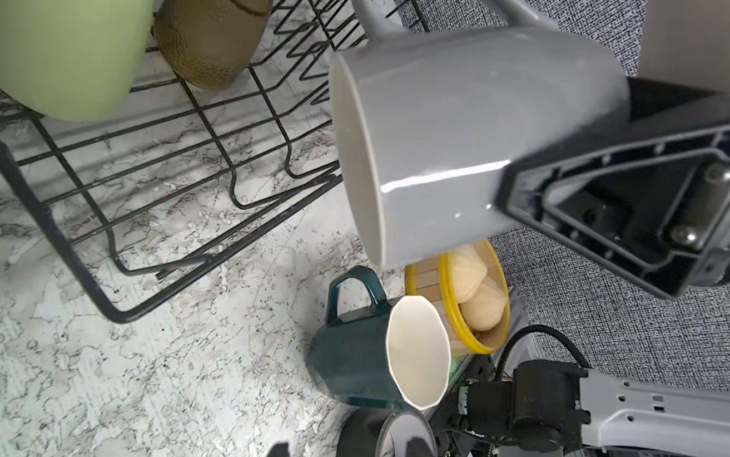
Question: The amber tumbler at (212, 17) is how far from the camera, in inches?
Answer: About 10.4in.

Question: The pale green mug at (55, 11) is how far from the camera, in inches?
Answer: About 6.8in.

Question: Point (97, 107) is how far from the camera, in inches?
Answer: About 9.1in.

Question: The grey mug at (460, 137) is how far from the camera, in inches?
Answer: About 4.7in.

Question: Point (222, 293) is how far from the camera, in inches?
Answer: About 11.9in.

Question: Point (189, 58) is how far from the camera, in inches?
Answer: About 11.3in.

